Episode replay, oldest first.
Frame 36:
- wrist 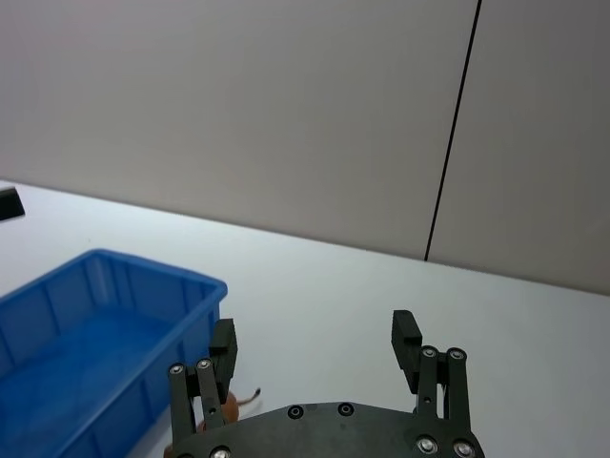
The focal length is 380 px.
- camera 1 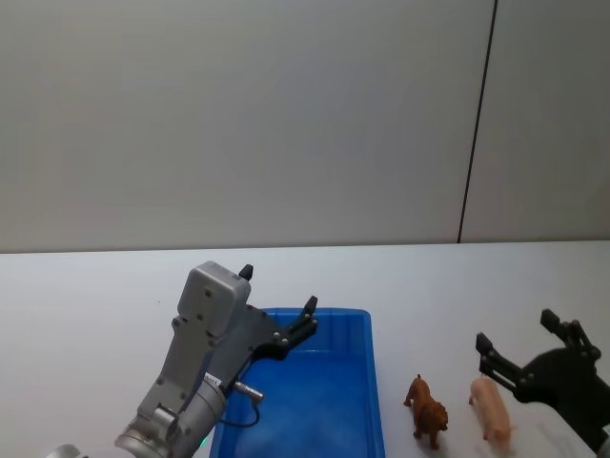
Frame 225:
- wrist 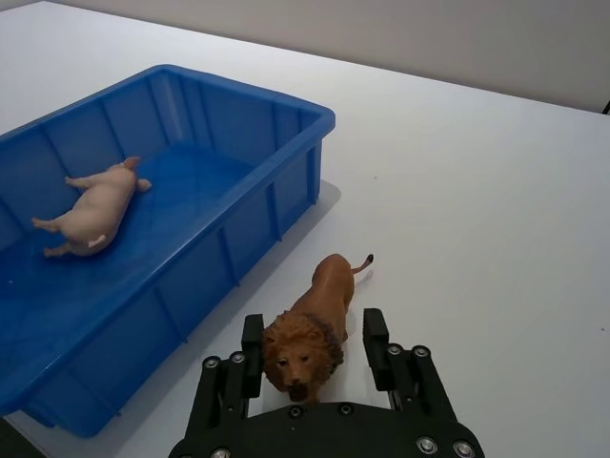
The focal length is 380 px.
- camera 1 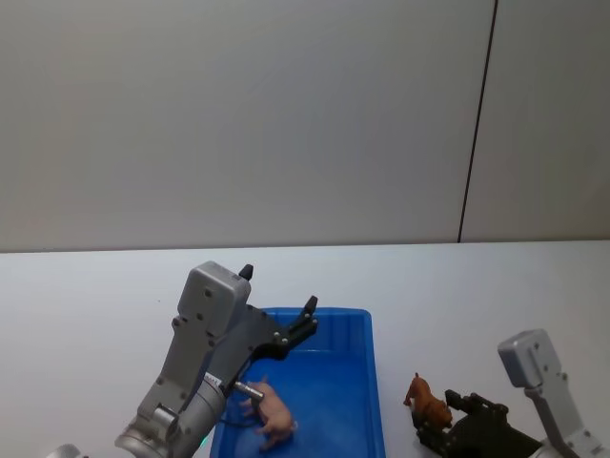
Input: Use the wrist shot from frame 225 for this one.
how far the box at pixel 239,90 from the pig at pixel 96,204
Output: ~133 mm
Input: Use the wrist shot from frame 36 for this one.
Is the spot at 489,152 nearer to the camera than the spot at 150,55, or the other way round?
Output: the spot at 489,152
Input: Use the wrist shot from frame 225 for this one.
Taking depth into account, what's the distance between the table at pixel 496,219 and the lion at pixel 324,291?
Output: ~178 mm
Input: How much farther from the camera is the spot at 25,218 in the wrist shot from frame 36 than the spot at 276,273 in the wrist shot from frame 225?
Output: 377 mm
